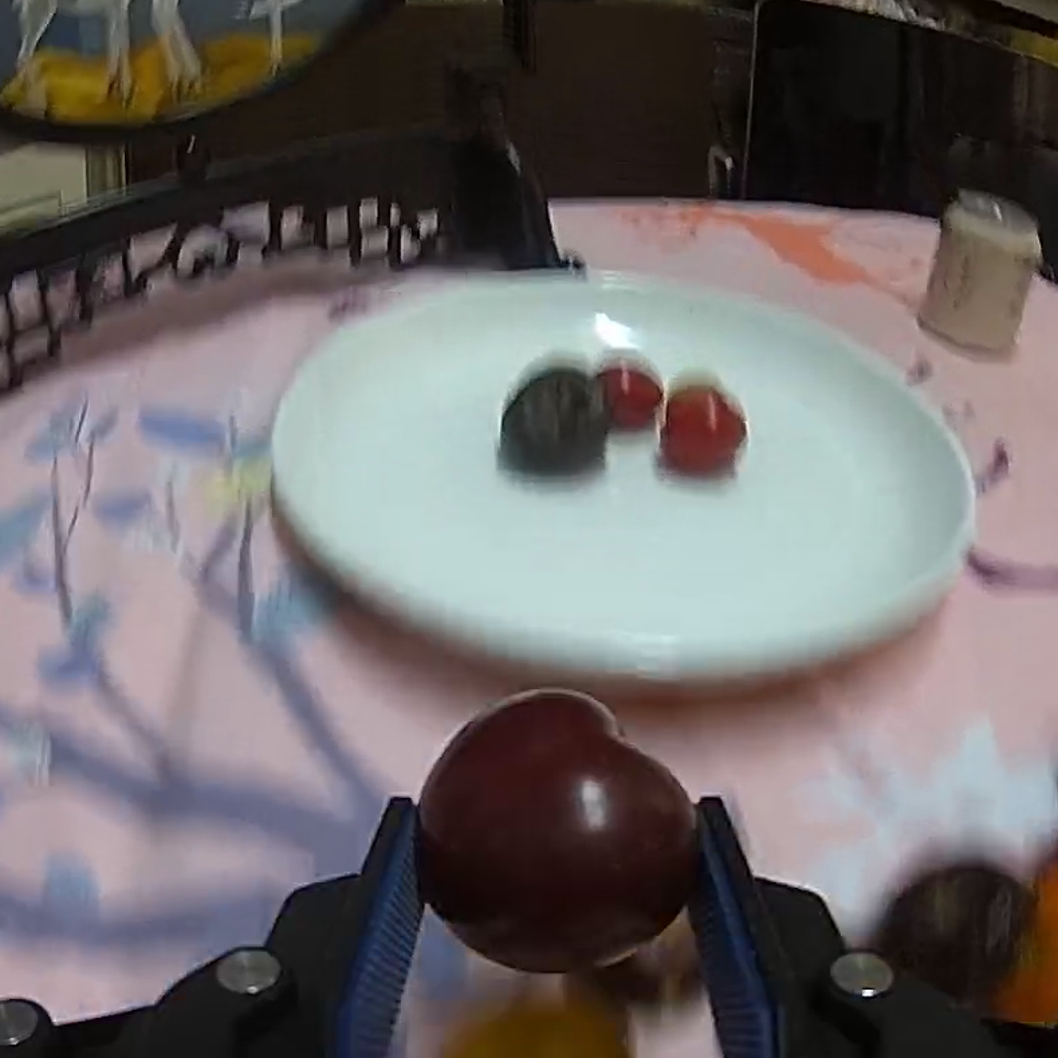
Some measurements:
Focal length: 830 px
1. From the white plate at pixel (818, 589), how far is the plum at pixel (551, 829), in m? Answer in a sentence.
The plum at pixel (551, 829) lies at a distance from the white plate at pixel (818, 589) of about 0.191 m.
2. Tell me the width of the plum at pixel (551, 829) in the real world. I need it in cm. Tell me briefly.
Edge to edge, the plum at pixel (551, 829) spans 4.0 cm.
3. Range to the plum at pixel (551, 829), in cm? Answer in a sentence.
From where the picture was taken, the plum at pixel (551, 829) is about 10.2 cm away.
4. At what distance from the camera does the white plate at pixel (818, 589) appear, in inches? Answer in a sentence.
Seen from the camera, the white plate at pixel (818, 589) lies at a depth of 10.5 in.
